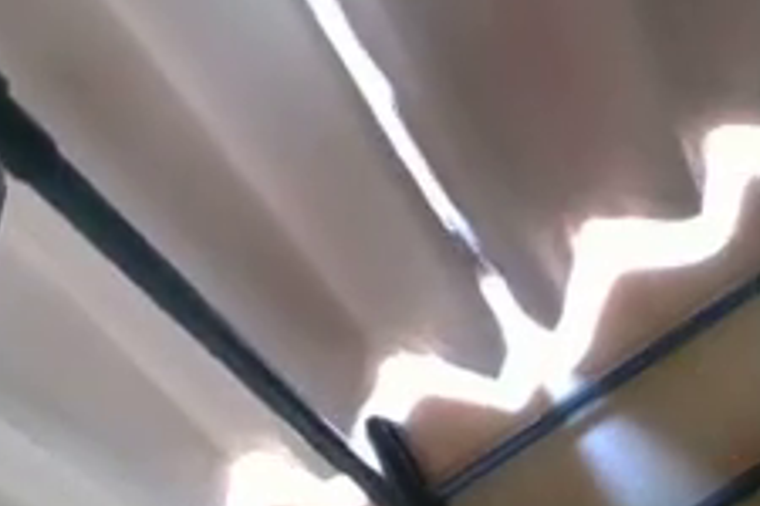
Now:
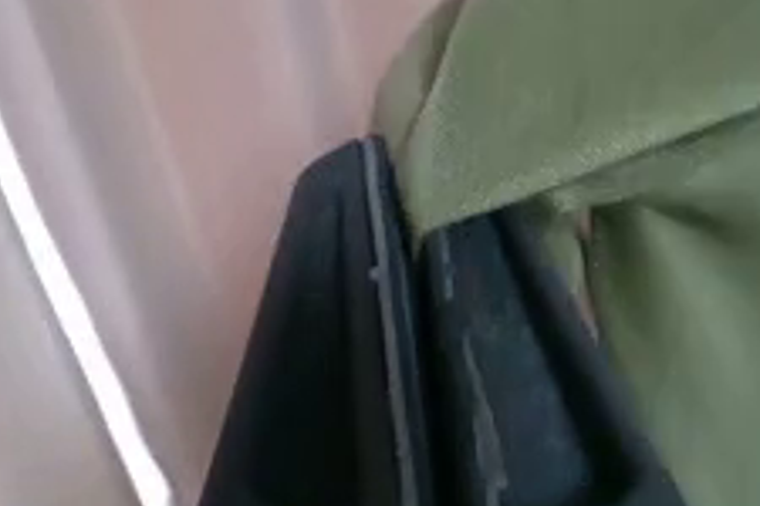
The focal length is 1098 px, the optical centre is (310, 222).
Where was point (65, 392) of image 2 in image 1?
[275, 8]
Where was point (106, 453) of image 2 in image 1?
[327, 68]
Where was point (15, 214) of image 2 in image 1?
out of view
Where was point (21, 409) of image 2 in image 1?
[232, 30]
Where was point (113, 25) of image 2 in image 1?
out of view
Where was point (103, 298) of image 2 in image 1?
out of view
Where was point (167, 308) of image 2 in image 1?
out of view
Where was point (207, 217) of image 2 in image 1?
out of view
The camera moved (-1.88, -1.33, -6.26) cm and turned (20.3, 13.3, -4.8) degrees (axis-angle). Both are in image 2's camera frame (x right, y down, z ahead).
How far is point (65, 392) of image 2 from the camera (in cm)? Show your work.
Match in image 1: (275, 8)
Lens distortion: small
Without the rotation = (275, 8) rotated by (-20.3, -13.3, 4.8) degrees = (14, 389)
Shift in x = 14 - 65 = -51 px
Pixels from centre = 14 - 310 = -296 px
Depth = (focal length * move right - pixels from centre * move ahead) / shift = (1098 * (-1.88) - (-296) * (-6.26)) / (-51) = (-2064.24 - 1852.96) / (-51) = -3917.2 / (-51) = 76.8 cm
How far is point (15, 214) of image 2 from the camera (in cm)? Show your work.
Match in image 1: out of view, so can't triangulate
Depth ~ 68.3 cm
